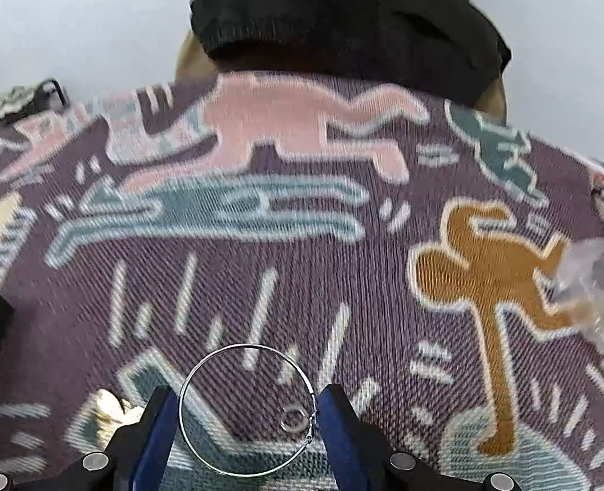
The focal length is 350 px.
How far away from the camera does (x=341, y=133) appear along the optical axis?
310 millimetres

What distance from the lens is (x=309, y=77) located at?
31.4cm

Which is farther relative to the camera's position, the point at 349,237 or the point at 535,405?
the point at 349,237

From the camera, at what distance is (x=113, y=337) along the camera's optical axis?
17.1 centimetres

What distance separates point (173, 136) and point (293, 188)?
13.9 centimetres

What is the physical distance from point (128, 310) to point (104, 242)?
0.065 meters

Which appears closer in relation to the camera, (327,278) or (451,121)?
(327,278)

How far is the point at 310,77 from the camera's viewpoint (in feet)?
1.031

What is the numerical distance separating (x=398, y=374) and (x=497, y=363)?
0.210 feet

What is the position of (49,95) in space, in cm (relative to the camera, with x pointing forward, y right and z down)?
(129.1, -116.9, -80.8)

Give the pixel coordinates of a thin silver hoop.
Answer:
(249,409)

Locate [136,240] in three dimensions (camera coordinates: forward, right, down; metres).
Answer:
(0.219, -0.110, -0.006)

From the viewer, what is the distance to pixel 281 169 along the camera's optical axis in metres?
0.274

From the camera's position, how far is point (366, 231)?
0.229 meters

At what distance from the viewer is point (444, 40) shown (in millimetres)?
408

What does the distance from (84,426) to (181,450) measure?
2.17 inches

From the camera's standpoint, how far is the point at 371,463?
7.2 cm

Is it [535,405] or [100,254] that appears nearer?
[535,405]
